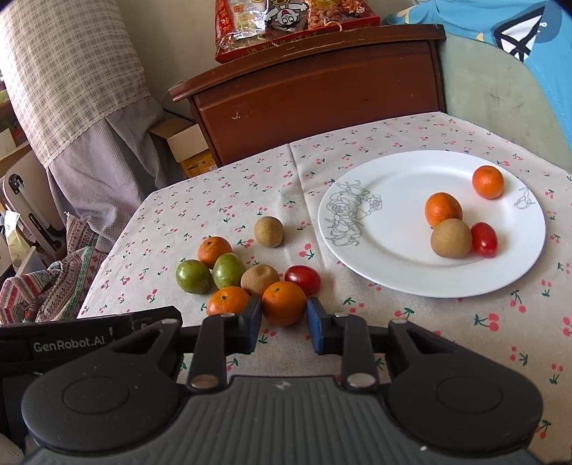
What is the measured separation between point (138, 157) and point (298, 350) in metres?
0.580

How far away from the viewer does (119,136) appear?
50.6 cm

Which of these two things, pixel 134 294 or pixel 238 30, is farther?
pixel 238 30

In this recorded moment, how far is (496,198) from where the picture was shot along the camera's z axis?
0.595 ft

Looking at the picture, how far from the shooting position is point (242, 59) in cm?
35.0

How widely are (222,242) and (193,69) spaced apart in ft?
2.517

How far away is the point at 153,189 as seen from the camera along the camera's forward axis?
595 millimetres

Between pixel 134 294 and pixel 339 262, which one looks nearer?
pixel 339 262

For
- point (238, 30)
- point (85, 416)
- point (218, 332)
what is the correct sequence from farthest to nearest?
point (238, 30)
point (218, 332)
point (85, 416)

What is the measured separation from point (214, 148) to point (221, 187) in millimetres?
141

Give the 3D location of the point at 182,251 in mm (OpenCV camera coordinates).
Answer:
(-111, 13, 281)

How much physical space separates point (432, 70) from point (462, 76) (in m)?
0.065

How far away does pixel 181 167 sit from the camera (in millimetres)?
667

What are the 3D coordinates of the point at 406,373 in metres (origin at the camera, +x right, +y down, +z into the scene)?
(0.031, 0.033, 0.055)

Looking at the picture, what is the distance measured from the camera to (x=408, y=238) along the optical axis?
0.189 meters

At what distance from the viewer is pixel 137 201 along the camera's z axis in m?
0.550

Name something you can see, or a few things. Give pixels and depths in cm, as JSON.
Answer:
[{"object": "plate", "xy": [400, 271], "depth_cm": 15.9}, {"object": "brown fruit", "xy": [259, 279], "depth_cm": 18.3}]

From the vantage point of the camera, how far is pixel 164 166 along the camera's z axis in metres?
0.638
